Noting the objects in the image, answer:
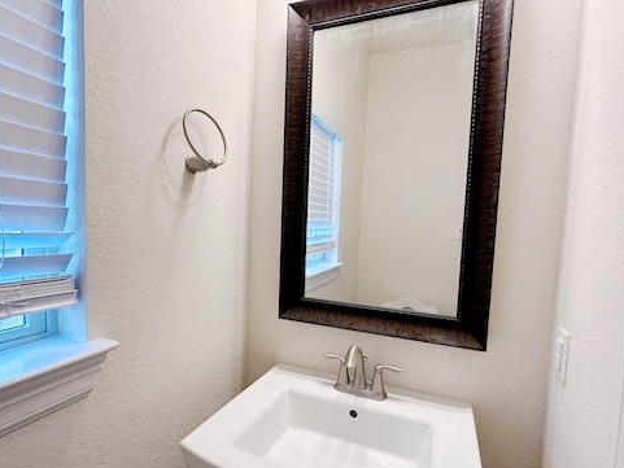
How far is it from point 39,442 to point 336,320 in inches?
30.8

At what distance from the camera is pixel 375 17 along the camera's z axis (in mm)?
1064

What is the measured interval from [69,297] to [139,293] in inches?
6.2

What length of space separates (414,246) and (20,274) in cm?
96

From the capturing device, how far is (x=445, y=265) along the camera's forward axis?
3.29 ft

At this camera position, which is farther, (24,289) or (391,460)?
(391,460)

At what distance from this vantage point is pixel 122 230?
2.52ft

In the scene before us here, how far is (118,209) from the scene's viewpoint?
76 centimetres

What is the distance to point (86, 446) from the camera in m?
0.70

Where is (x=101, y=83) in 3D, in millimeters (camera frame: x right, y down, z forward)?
(-441, -313, 714)

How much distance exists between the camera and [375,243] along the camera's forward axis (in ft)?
3.57

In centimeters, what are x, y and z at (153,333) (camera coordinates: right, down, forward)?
(-41, 26, 86)

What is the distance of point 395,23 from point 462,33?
0.65 ft

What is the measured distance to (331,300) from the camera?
1.13 meters

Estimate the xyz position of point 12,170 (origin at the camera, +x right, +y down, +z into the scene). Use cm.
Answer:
(-53, -11, 59)

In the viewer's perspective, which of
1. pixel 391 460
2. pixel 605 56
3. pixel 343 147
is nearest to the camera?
pixel 605 56

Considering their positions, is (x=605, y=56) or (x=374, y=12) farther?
(x=374, y=12)

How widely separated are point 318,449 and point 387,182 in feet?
2.74

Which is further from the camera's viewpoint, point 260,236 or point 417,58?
point 260,236

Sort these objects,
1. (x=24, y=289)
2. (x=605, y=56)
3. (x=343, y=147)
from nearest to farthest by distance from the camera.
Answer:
(x=24, y=289)
(x=605, y=56)
(x=343, y=147)

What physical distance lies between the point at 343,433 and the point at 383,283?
18.5 inches

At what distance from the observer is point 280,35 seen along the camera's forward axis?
120cm

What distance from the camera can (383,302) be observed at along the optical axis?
3.50 ft
